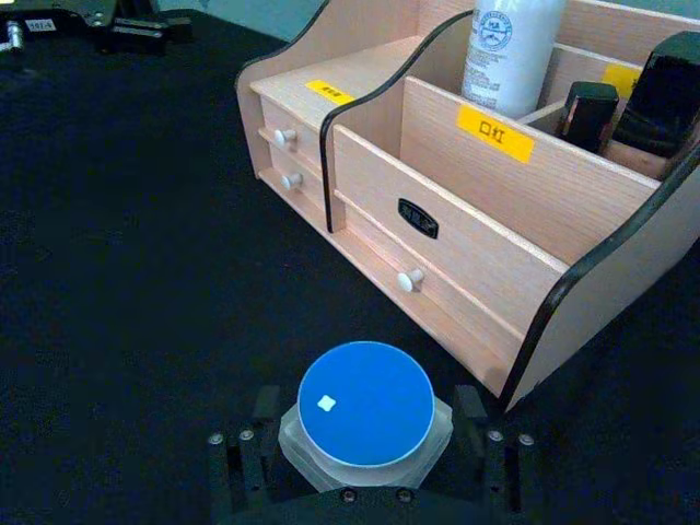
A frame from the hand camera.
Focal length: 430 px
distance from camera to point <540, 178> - 221 millimetres
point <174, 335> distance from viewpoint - 265 millimetres
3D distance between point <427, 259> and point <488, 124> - 81 millimetres
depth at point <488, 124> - 233 millimetres
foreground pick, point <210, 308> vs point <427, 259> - point <427, 259>
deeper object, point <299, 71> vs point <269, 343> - point <299, 71>
